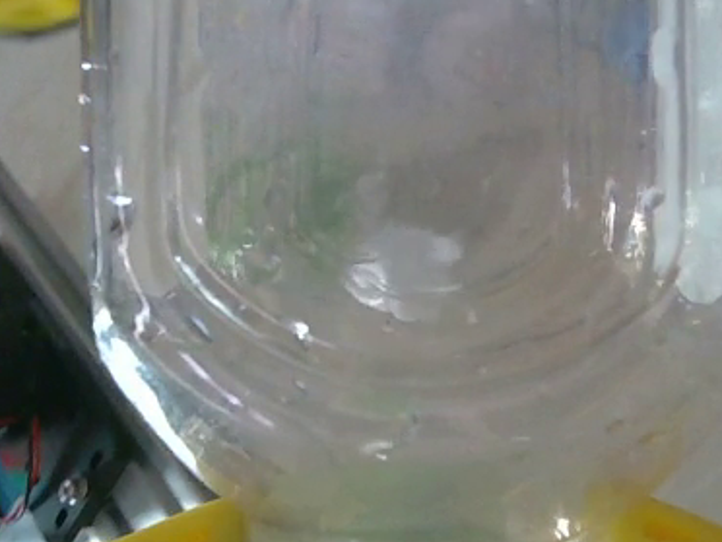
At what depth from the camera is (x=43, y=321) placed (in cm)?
42.9

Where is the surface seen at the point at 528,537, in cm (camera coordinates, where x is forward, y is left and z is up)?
(5.3, -1.2, -1.9)

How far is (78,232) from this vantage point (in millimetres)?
437

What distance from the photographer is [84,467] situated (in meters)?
0.381

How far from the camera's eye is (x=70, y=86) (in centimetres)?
47.3

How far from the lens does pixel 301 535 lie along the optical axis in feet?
0.176

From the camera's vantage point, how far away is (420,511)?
53mm

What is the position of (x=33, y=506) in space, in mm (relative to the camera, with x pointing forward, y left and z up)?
(398, 165, -119)

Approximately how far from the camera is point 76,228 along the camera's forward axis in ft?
1.440

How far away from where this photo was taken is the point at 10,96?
1.695 feet

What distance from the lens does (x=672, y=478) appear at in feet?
0.741

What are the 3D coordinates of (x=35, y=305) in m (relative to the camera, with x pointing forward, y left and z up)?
(0.437, 0.180, -0.019)
